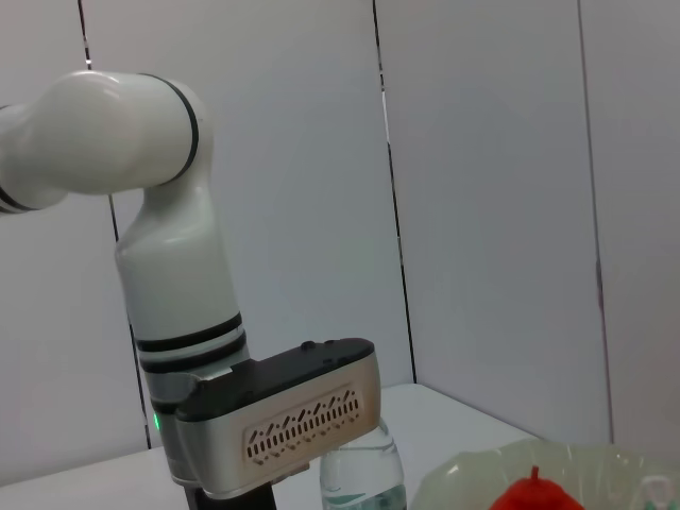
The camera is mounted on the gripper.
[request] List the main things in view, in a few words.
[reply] Robot arm, clear bottle, pale bowl, red object, white table, white panels
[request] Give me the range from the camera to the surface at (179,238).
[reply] 34.9 cm
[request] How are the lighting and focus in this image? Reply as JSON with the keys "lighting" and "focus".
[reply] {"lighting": "dim and fairly even", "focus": "slightly soft"}
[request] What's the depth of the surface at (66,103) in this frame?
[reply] 30.7 cm
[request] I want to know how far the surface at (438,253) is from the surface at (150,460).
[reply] 46.0 cm
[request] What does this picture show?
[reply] A white robot arm with black bands reaches down over a white table beside a clear bottle and a pale bowl holding a red object, with white panels behind.
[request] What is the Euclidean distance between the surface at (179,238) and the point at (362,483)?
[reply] 21.4 cm
